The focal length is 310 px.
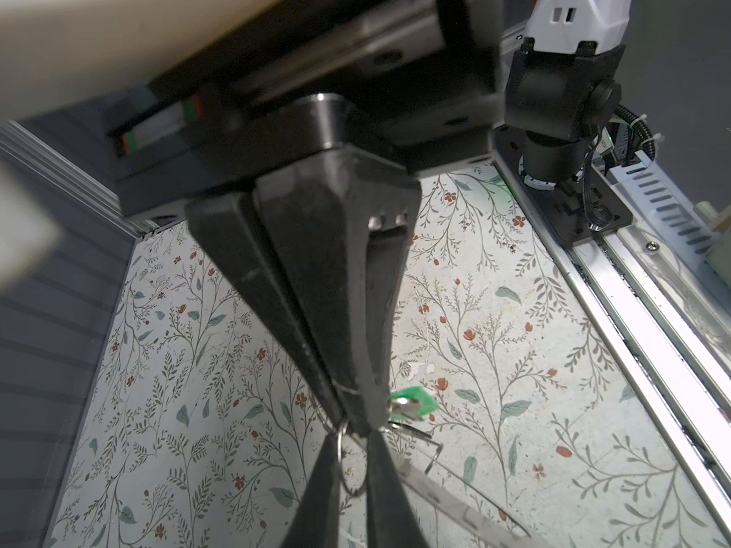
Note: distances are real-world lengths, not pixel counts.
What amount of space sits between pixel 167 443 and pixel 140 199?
1.465 ft

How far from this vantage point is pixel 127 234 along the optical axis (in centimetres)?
68.7

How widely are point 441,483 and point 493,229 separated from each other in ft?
0.863

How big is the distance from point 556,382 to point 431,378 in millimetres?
113

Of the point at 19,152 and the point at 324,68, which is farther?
the point at 19,152

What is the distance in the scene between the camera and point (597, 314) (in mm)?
305

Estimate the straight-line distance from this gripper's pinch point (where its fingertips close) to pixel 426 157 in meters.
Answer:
0.087

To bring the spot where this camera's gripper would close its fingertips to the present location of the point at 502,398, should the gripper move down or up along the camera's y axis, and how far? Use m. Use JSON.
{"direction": "down", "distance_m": 0.059}

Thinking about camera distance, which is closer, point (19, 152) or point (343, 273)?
point (343, 273)

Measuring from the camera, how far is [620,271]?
1.052ft

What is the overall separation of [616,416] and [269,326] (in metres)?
0.313

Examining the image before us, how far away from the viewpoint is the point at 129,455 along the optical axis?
41.1 cm

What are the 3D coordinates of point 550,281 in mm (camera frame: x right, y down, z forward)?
(193, 7, 332)

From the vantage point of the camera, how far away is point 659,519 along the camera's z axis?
0.758ft

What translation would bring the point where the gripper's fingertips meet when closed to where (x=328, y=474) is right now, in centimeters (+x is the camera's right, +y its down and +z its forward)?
(-0.4, -0.5, -1.9)

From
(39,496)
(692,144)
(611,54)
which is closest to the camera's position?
(611,54)

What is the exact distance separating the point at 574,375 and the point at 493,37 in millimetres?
311

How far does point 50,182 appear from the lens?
56.1cm

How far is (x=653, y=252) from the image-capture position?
0.309 m

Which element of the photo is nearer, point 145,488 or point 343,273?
point 343,273

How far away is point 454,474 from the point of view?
0.282 m

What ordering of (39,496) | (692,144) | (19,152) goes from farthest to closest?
1. (19,152)
2. (39,496)
3. (692,144)

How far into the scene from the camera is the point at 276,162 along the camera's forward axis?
0.060 metres

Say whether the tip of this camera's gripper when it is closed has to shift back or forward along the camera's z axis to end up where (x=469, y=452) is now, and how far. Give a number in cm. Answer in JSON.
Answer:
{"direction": "forward", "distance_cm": 19.2}

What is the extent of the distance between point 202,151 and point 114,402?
1.895ft

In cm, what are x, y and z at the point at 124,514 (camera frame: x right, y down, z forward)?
(-30.4, 28.3, 37.3)

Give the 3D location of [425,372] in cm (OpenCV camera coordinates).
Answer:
(6.3, 9.8, 33.2)
